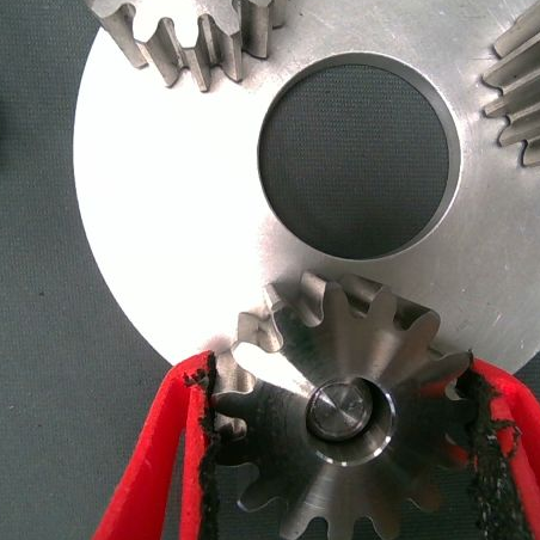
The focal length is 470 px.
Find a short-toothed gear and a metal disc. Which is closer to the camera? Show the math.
Short-toothed gear: at (336, 398), depth ≈ 8.1 cm
Metal disc: at (186, 237), depth ≈ 11.3 cm
Depths: 8.1 < 11.3
Closer to the camera: short-toothed gear
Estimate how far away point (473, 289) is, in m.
0.121
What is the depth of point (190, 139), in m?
0.112
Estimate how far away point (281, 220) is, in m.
0.119
